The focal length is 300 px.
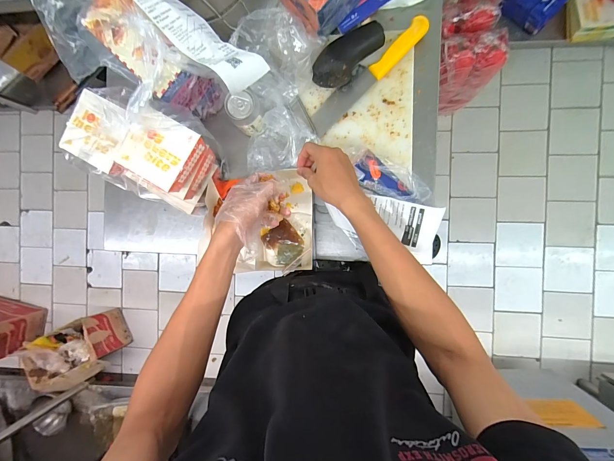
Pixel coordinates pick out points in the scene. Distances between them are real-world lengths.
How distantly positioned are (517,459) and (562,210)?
1543mm

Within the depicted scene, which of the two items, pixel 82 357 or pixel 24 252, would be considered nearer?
pixel 82 357

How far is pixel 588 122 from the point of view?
4.554 feet

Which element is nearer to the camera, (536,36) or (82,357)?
(536,36)

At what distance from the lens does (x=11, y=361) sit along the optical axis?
150.2cm

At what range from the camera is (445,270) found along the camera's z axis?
1.399 metres

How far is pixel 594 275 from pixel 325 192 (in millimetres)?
1550

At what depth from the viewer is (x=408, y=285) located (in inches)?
15.68

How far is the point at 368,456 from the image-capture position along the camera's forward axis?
20.9 centimetres

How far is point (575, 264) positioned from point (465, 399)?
147.8cm

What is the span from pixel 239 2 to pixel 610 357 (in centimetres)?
195.6

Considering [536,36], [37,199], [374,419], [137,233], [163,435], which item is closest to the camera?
[374,419]

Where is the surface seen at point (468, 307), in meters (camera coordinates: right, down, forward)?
(0.747, 0.358, 1.381)

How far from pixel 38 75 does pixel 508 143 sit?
2268 mm

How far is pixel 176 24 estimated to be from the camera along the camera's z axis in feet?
1.505

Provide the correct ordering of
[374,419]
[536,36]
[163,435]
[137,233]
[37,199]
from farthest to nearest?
[37,199] > [536,36] > [137,233] > [163,435] > [374,419]

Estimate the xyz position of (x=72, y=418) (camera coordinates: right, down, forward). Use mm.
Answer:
(-1134, 909, 1441)

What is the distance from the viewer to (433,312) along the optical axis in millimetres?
379

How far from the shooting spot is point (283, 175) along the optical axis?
59.7 centimetres

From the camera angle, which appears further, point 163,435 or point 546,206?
point 546,206

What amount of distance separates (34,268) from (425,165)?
215.5 cm

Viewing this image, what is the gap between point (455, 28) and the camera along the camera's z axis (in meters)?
1.000

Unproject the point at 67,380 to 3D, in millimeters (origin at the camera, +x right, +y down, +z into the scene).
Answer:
(-1144, 716, 1422)
